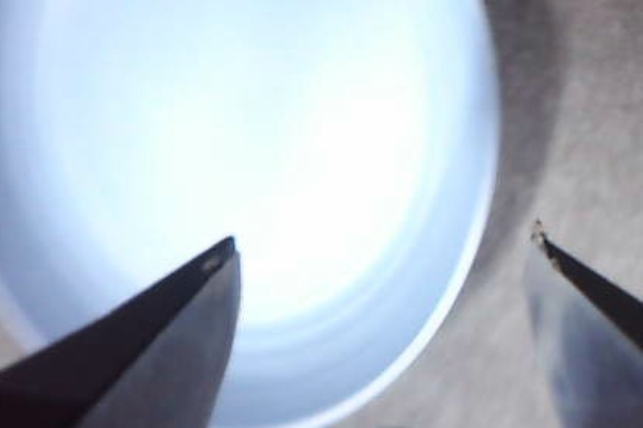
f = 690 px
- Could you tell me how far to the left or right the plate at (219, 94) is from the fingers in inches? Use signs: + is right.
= -2.2
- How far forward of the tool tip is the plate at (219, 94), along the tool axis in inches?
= 4.6
